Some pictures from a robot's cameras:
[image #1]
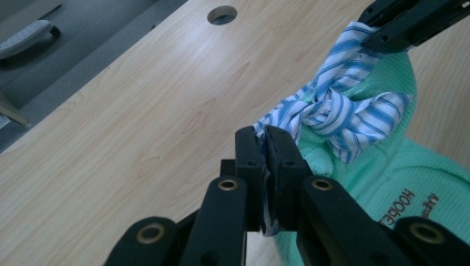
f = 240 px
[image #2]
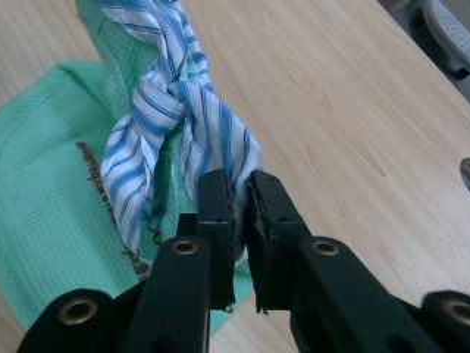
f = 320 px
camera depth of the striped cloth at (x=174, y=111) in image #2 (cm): 9.5
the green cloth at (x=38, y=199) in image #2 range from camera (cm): 16.2
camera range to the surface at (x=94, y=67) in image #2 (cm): 20.5
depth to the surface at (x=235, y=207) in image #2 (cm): 8.8
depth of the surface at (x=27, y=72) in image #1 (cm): 122.7
